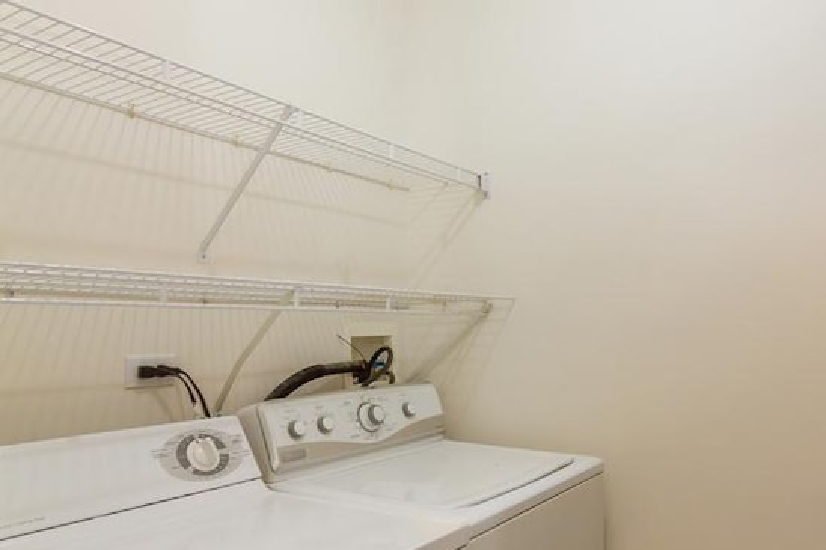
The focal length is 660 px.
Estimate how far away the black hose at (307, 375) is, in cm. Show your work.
Edges: (266, 396), (394, 375)
True span ≈ 39.6 cm
Apparent span = √((394 - 266)² + (396 - 375)²) = 130 px
Distance = focal length · true span / apparent span = 660 · 39.6 / 130 = 201.0 cm
